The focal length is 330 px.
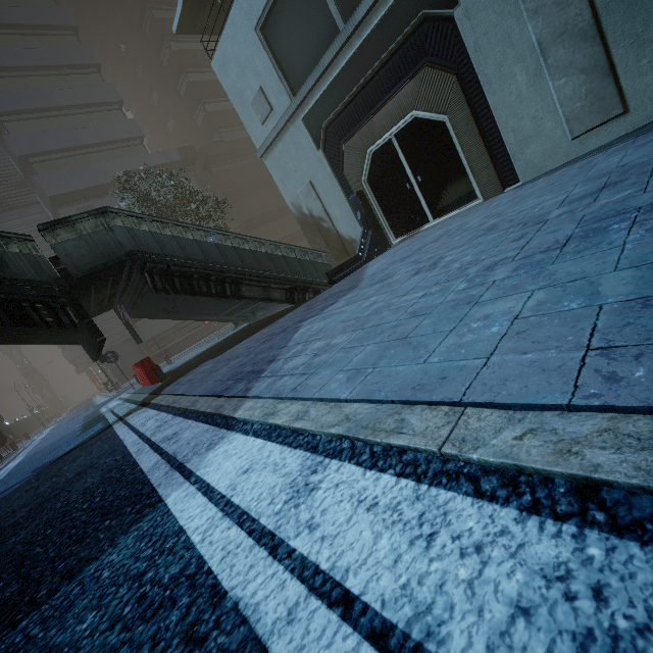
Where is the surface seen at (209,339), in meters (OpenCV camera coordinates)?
(-7.57, 0.83, 21.16)

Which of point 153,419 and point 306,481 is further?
point 153,419

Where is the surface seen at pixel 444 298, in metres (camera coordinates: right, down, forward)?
(1.09, -0.26, 3.02)

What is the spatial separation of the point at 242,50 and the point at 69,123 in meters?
21.0

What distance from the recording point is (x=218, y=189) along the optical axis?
3138cm

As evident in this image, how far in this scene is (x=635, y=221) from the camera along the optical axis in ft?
7.66

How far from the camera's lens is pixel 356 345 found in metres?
3.10

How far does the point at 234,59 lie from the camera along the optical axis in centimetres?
1284

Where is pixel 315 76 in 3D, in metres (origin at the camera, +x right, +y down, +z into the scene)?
(-0.36, -8.30, 10.82)

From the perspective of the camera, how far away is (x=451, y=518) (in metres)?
1.07

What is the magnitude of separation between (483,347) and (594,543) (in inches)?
43.9

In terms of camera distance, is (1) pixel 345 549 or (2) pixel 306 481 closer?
(1) pixel 345 549

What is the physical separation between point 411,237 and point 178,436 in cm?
989

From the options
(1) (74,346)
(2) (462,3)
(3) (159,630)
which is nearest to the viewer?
(3) (159,630)

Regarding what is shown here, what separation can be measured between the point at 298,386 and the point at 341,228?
38.1 ft

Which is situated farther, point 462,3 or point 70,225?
point 462,3

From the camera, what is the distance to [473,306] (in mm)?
2455

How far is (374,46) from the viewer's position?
9.40 m

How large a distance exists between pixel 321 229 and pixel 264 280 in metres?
6.54

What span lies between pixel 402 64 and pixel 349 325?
29.9 feet

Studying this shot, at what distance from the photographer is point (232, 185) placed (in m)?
31.1

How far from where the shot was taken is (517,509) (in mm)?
994

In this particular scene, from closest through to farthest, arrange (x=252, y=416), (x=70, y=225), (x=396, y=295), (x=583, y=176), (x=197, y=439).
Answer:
(x=252, y=416)
(x=197, y=439)
(x=396, y=295)
(x=583, y=176)
(x=70, y=225)
